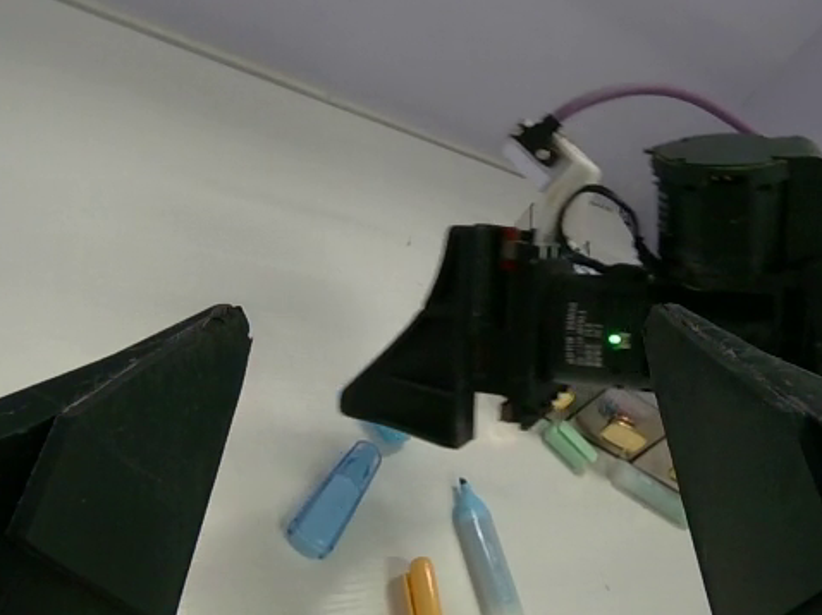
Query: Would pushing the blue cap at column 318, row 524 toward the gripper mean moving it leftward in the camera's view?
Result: no
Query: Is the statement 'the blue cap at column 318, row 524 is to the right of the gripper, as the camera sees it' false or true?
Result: false
